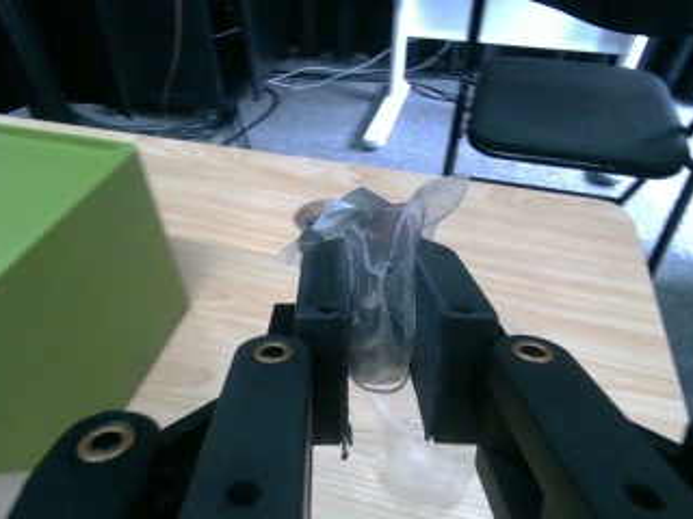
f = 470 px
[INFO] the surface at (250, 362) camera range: 3 inches
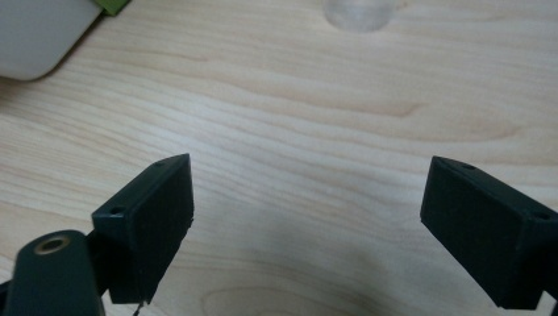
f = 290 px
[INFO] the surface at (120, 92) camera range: 7 inches
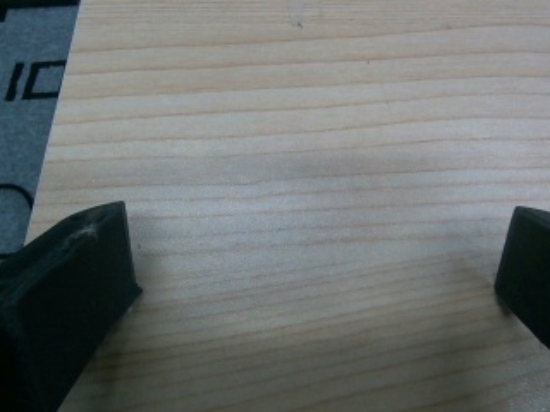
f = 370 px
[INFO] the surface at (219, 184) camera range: 4 inches
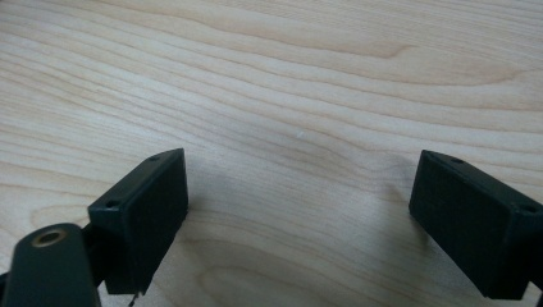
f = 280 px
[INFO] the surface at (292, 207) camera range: 4 inches
